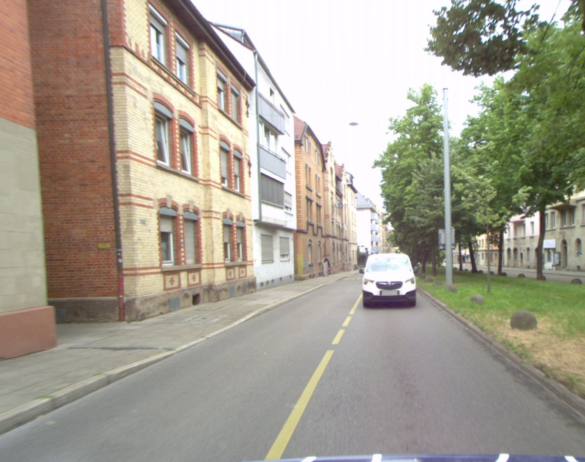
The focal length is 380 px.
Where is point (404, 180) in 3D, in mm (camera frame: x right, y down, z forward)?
(7848, -3491, 25173)

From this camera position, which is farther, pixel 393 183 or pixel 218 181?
pixel 393 183

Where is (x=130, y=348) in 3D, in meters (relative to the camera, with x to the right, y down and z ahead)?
(-3.19, 2.47, 8.54)

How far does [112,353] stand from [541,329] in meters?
8.47

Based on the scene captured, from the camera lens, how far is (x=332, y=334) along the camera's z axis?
335 inches

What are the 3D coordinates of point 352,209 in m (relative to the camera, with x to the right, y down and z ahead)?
(10.72, -3.55, 63.56)

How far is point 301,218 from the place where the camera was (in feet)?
101

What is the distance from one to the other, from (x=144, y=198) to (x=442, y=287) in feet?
38.4

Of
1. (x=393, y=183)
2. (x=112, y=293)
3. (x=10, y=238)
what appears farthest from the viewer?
(x=393, y=183)

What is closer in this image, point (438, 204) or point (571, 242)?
point (438, 204)

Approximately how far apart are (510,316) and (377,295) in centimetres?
429

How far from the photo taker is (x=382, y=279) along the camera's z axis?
12.4 metres

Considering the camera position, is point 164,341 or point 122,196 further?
point 122,196

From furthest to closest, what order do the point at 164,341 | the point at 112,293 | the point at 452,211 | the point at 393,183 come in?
the point at 393,183, the point at 452,211, the point at 112,293, the point at 164,341

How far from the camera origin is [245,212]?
735 inches

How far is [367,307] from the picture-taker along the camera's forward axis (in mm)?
11762

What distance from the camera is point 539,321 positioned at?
7.00m

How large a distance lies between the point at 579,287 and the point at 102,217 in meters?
16.7

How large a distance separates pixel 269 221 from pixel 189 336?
11.6 metres

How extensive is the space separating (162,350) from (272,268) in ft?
46.3

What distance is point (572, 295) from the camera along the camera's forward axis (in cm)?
1026

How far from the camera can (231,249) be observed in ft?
56.6

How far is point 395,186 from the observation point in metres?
26.8
